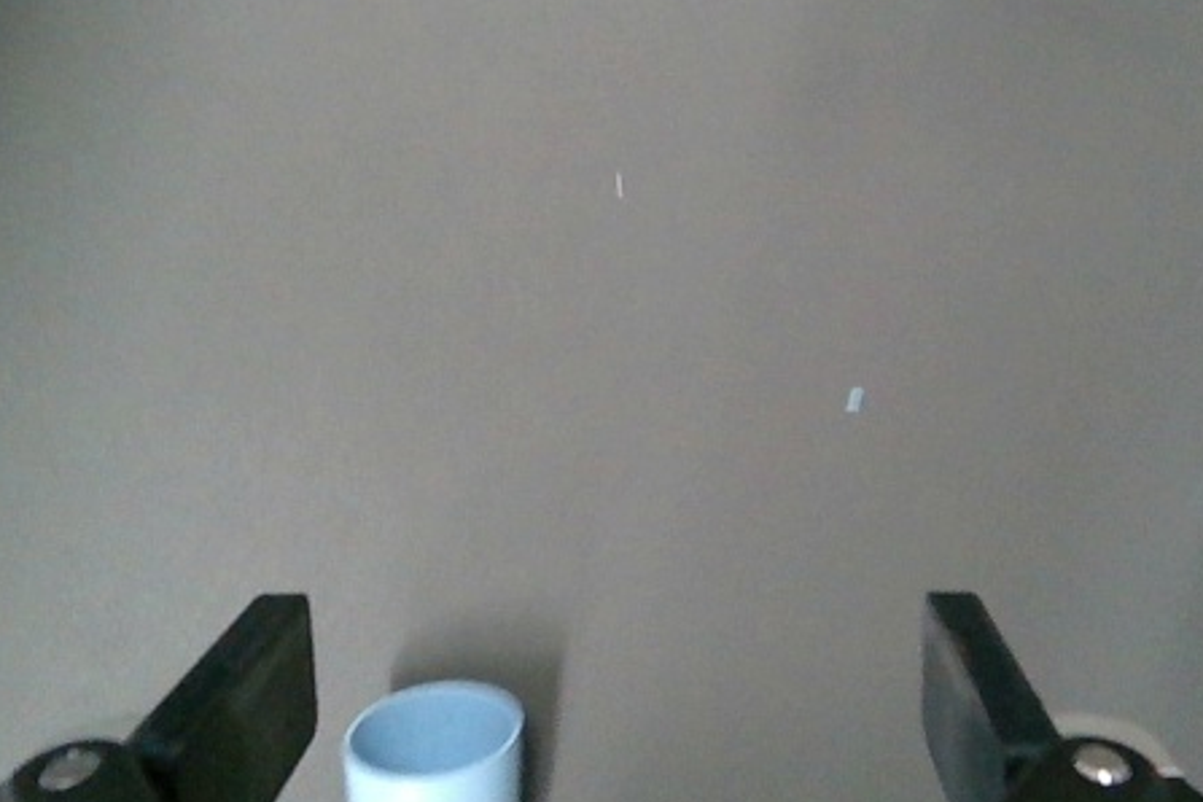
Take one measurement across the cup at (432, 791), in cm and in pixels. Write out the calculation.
Actual span ≈ 8.1 cm
Edges: (345, 791), (523, 791)
Apparent span = 523 - 345 = 178 px
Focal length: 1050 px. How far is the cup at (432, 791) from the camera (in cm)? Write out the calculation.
Depth = focal length · actual span / apparent span = 1050 · 8.1 / 178 = 47.8 cm
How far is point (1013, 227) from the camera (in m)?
0.531
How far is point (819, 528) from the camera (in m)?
0.525
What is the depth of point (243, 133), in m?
0.493
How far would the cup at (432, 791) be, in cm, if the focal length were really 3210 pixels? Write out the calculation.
Depth = focal length · actual span / apparent span = 3210 · 8.1 / 178 = 146.1 cm
